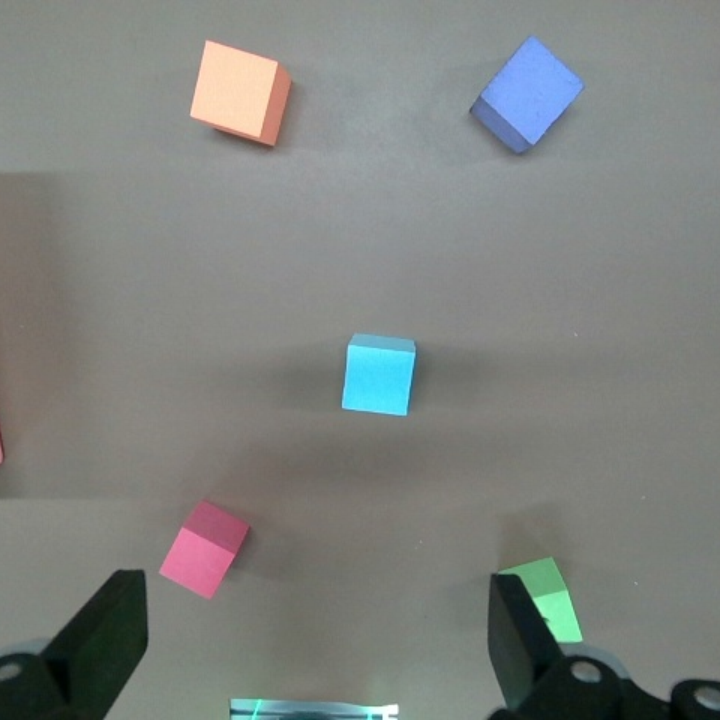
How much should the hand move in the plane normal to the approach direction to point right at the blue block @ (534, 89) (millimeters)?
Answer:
148mm right and 252mm up
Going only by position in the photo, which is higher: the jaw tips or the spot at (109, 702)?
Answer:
the jaw tips
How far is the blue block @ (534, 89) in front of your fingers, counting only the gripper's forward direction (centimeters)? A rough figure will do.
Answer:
around 31cm
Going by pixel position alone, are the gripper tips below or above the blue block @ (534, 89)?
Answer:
below
